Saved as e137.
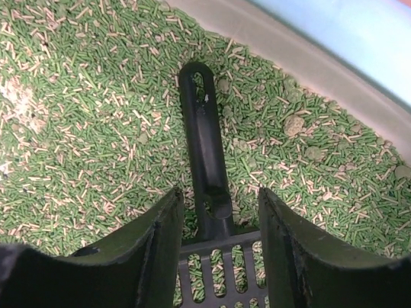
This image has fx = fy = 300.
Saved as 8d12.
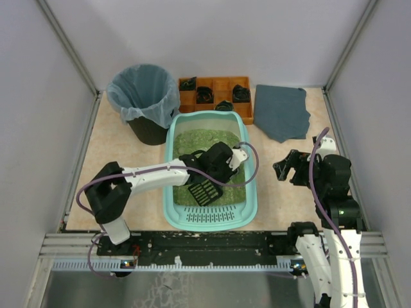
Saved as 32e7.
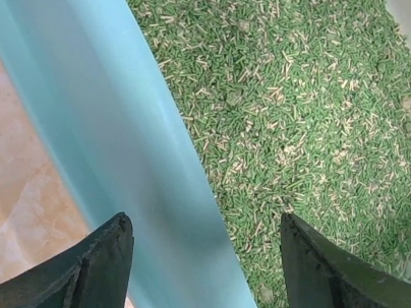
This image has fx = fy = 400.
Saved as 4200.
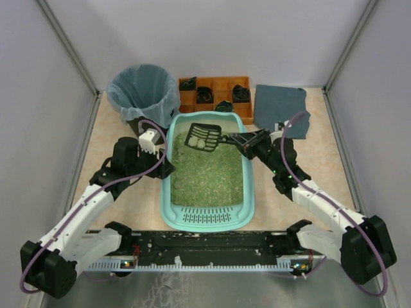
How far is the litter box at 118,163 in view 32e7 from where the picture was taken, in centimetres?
15

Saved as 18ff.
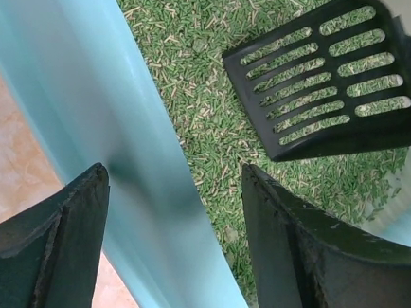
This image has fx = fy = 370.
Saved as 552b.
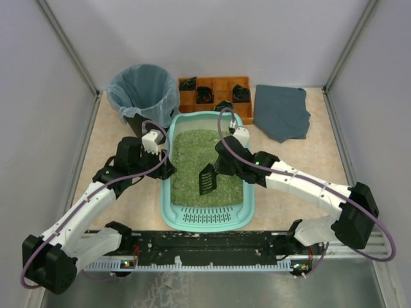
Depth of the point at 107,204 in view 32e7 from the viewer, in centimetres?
18

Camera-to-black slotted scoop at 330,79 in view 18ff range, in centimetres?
25

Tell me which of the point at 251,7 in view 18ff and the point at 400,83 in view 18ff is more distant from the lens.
point at 251,7 in view 18ff

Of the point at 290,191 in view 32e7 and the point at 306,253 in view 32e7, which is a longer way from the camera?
point at 290,191 in view 32e7

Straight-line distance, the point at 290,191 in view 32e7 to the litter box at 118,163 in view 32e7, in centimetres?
18

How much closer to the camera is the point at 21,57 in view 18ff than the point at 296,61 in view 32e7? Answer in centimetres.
15

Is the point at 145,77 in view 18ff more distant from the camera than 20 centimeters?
nope

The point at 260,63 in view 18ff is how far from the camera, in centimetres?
26

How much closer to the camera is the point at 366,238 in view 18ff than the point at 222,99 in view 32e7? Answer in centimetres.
20

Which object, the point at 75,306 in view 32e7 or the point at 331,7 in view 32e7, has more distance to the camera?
point at 331,7 in view 32e7

